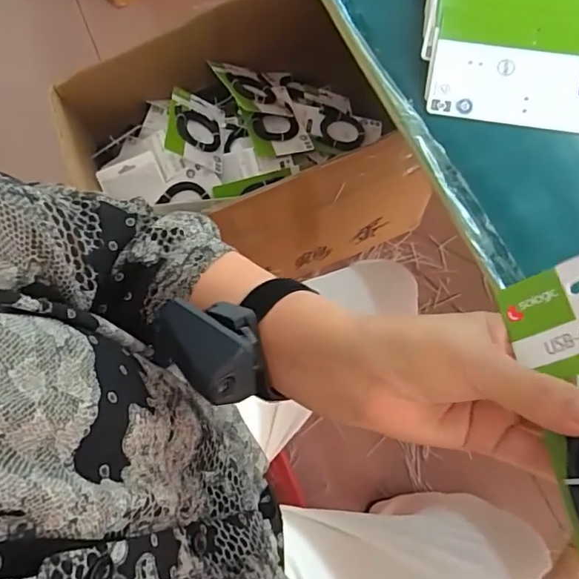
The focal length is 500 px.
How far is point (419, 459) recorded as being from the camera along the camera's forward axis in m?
1.065

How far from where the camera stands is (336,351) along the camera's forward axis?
0.256 m

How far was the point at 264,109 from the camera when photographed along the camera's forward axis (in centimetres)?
86.9

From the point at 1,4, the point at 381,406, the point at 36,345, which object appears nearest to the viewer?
the point at 36,345

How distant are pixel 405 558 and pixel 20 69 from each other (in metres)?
2.612

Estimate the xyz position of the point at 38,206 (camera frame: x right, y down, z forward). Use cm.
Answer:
(-13.9, -4.6, 27.9)

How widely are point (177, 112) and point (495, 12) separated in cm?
53.7

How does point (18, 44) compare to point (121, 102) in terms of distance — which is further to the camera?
point (18, 44)

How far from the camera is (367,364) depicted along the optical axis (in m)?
0.248

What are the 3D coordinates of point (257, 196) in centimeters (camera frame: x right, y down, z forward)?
(-4.7, -13.8, 74.1)

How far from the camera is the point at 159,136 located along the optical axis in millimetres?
876

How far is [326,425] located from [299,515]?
564mm

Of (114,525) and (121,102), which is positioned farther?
(121,102)

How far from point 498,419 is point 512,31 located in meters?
0.375

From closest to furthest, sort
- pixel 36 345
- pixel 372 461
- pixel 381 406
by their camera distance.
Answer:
pixel 36 345 < pixel 381 406 < pixel 372 461

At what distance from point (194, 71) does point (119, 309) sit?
741mm

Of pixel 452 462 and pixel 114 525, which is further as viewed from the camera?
pixel 452 462

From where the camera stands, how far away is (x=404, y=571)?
0.510 metres

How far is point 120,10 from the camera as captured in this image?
5.111 feet

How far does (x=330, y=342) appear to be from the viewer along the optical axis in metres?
0.258

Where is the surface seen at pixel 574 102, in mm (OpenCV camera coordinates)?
(254, -167, 442)

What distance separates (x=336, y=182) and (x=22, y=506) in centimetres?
66.9

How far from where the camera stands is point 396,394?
0.245 m
